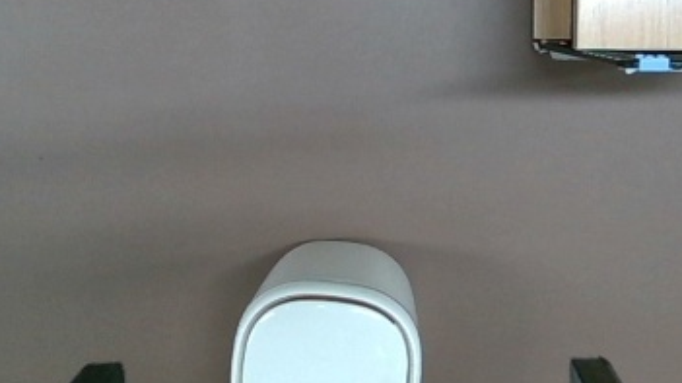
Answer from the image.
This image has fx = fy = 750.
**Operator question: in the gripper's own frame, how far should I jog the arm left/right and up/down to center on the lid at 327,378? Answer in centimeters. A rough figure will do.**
4 cm left; 19 cm down.

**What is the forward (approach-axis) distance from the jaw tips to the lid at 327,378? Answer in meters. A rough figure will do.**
About 0.35 m.

